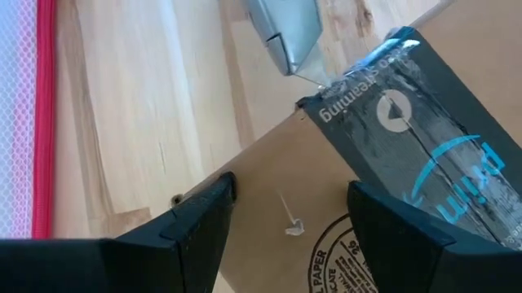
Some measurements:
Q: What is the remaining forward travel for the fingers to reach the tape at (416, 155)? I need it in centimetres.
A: 0.6
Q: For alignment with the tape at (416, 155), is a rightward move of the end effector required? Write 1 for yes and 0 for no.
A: 1
